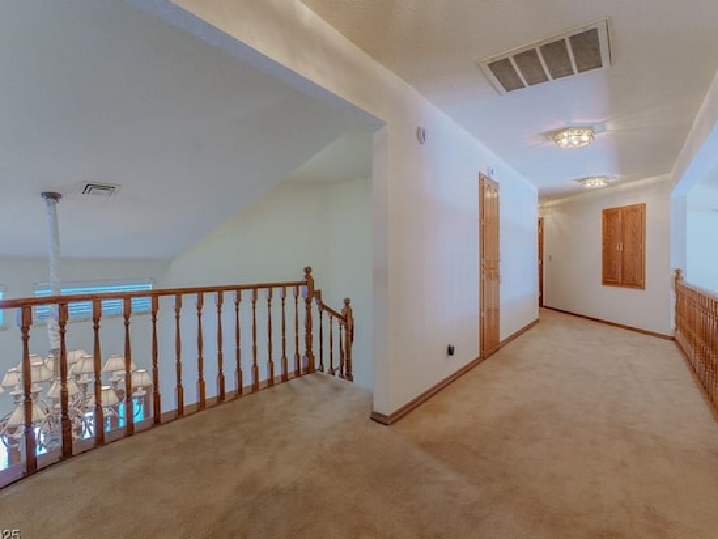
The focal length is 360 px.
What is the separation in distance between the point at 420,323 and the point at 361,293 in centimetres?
273

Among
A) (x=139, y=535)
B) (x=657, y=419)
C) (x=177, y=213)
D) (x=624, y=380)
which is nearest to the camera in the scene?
(x=139, y=535)

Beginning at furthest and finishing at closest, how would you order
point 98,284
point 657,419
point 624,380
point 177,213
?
point 98,284 → point 177,213 → point 624,380 → point 657,419

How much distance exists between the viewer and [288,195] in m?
5.40

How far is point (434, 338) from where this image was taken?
113 inches

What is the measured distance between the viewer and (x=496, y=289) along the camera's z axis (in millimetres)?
4192

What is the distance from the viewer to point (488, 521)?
1467 millimetres

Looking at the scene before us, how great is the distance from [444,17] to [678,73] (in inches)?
67.1

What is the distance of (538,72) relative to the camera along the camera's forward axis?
7.47 feet

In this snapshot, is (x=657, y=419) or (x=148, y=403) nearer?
(x=657, y=419)

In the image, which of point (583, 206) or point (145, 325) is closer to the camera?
point (145, 325)

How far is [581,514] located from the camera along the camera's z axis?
1.49 m

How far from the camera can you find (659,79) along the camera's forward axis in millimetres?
2354

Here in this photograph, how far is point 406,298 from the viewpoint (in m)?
2.50

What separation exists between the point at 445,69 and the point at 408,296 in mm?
1499

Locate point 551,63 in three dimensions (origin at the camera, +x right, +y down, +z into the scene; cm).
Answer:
(117, -125, 217)

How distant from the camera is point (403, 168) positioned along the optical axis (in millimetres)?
2449

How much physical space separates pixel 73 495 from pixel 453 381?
259cm

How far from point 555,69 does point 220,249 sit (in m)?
4.35

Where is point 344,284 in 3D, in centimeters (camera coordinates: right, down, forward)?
(-22, 24, 558)

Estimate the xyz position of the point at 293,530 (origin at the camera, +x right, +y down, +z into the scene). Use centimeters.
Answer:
(-26, 105, 144)

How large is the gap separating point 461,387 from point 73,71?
3344 mm
